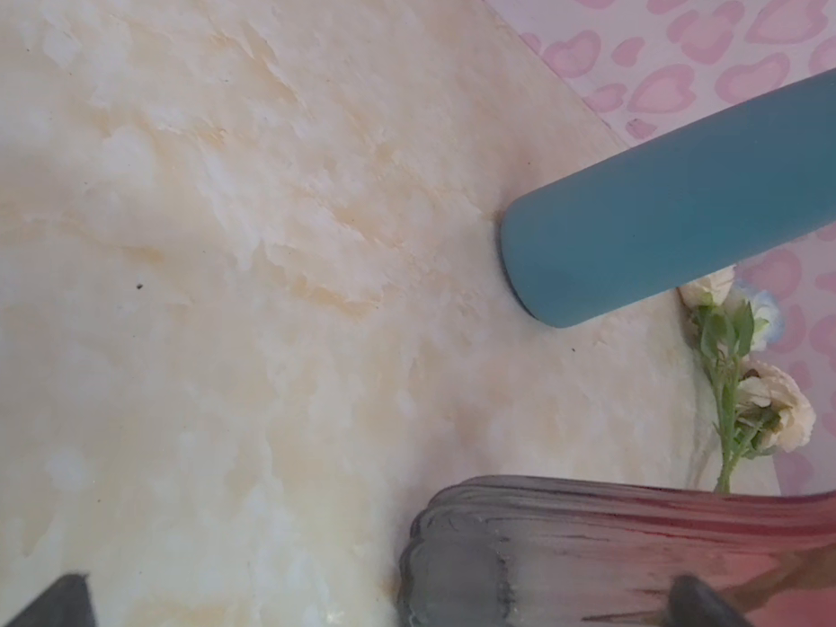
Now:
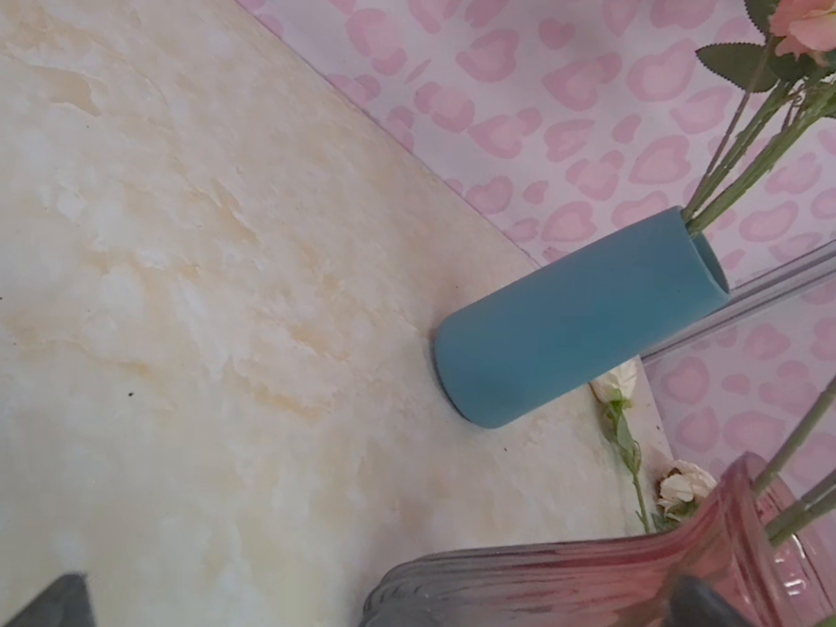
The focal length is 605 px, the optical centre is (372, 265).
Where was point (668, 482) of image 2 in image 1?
[743, 386]
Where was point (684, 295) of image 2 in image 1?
[834, 188]
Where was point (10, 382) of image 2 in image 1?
out of view
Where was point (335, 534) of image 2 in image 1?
[381, 446]
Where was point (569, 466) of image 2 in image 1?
[640, 368]
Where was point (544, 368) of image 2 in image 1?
[633, 266]
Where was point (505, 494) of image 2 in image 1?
[570, 399]
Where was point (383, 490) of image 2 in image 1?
[436, 397]
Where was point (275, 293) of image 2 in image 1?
[317, 165]
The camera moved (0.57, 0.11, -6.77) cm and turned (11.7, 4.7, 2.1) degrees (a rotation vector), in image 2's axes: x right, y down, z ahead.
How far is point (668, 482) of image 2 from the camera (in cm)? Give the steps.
In image 1: (743, 386)
Lens distortion: small, but non-square pixels can throw off triangulation
Depth by eye: about 72.3 cm
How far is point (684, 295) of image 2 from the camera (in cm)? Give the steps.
In image 1: (834, 188)
Lens distortion: small
With the camera's turn undone = (834, 188) rotated by (-11.7, -4.7, -2.1) degrees = (756, 298)
Parallax in x = 756 - 684 = 72 px
Pixels from centre = 756 - 372 = 384 px
Depth = (focal length * move right - pixels from centre * move ahead) / parallax = (605 * 0.57 - 384 * (-6.77)) / 72 = (344.85 - (-2599.68)) / 72 = 2944.53 / 72 = 40.9 cm
